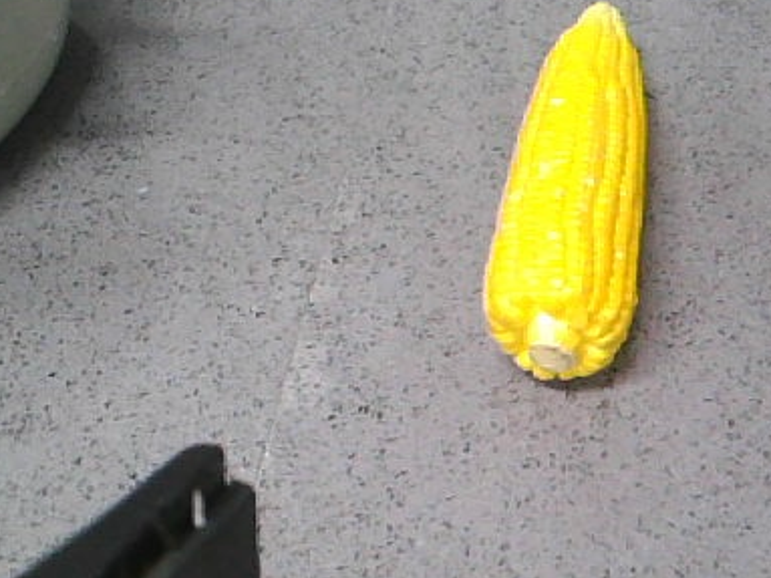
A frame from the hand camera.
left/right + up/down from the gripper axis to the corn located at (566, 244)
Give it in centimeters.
1.1cm to the right, 4.2cm down
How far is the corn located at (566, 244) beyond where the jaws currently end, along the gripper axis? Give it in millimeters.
about 196mm
